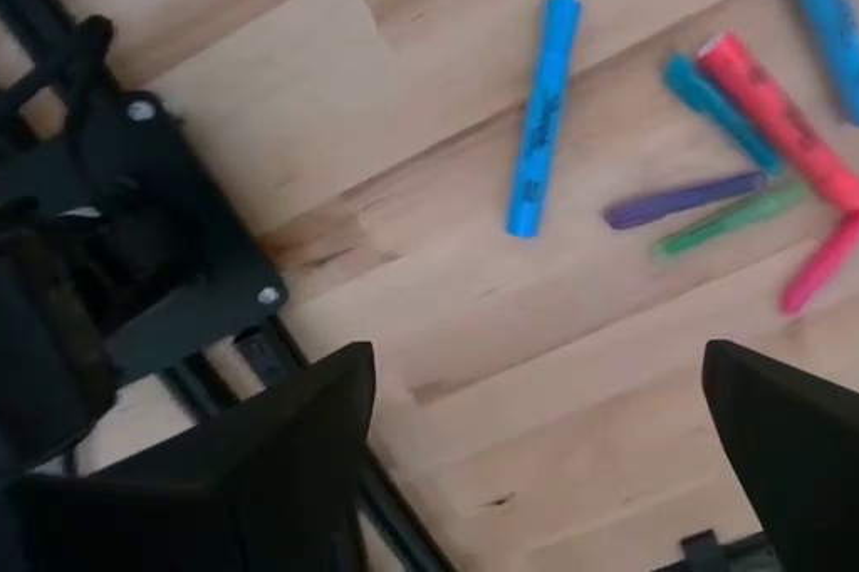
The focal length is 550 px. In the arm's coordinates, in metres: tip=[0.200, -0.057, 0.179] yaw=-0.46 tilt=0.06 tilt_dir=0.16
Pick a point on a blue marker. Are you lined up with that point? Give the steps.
Blue marker: pixel (542, 111)
Spot straight below the gripper: (499, 198)
Offset right in the image ≈ 0.021 m
Offset up in the image ≈ 0.045 m
Image right, in the arm's axes = (cos(yaw), sin(yaw)) = (cos(-0.46), sin(-0.46)) = (0.896, -0.444)
Image up, in the arm's axes = (-sin(yaw), cos(yaw)) = (0.444, 0.896)
Move = offset right · image right + offset up · image up = 0.021 · (0.896, -0.444) + 0.045 · (0.444, 0.896) = (0.039, 0.031) m
Target = tip + move = (0.200, -0.057) + (0.039, 0.031) = (0.239, -0.026) m
Distance to move = √(0.039² + 0.031²) = 0.050 m
Lined up (within 0.02 m)? 0.050 ≥ 0.02, so no
